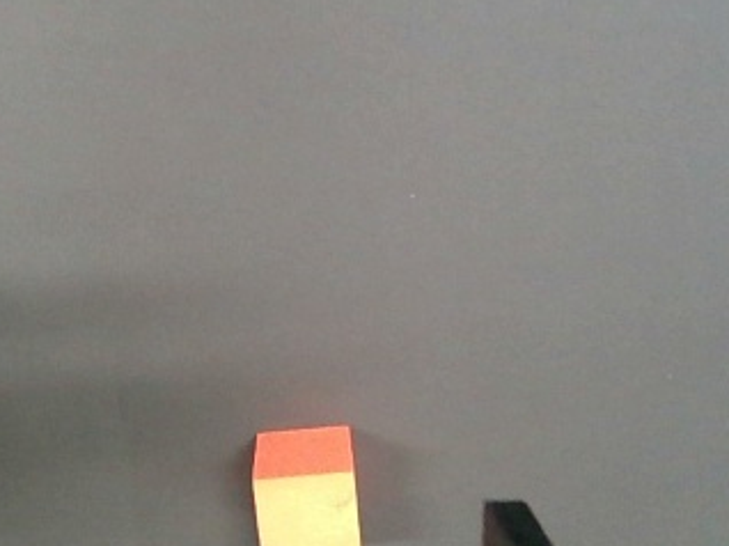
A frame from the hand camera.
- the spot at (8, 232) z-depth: 532 millimeters.
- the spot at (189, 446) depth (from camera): 581 millimeters.
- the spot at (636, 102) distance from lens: 537 millimeters.
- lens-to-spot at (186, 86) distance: 515 millimeters.
